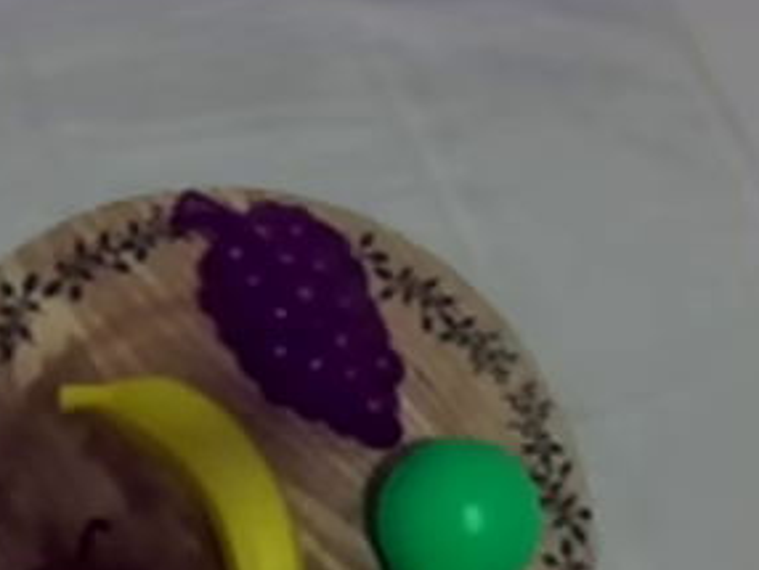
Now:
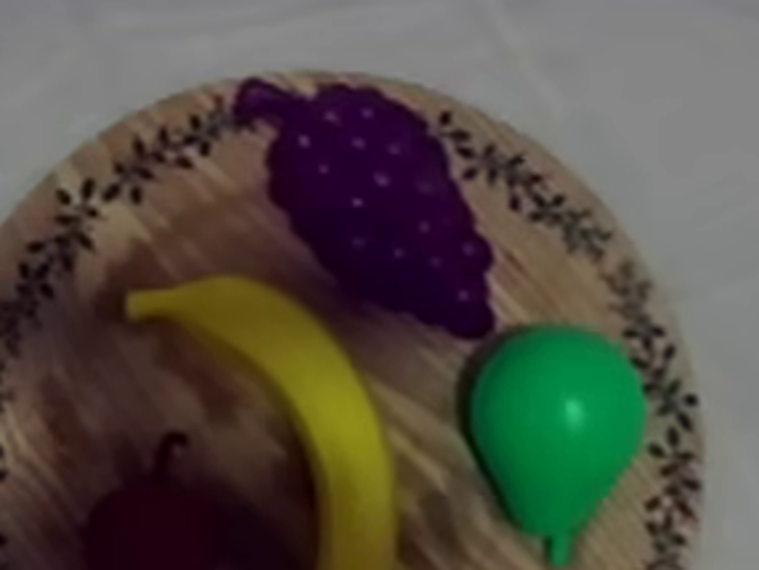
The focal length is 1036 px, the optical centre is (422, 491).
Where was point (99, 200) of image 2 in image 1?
[40, 295]
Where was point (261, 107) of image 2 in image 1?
[196, 219]
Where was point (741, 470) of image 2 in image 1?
out of view
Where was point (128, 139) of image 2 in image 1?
[71, 239]
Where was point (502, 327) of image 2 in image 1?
[409, 439]
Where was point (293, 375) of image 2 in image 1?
[210, 469]
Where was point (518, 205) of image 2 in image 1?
[430, 325]
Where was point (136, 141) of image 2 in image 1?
[78, 242]
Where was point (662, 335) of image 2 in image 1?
[560, 452]
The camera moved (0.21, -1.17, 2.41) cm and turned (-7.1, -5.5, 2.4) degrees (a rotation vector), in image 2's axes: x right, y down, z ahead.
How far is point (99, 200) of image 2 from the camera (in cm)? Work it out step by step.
In image 1: (40, 295)
Lens distortion: too large to triangulate
Estimated depth ≈ 37.1 cm
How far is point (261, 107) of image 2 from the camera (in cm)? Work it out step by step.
In image 1: (196, 219)
Lens distortion: too large to triangulate
Estimated depth ≈ 36.3 cm
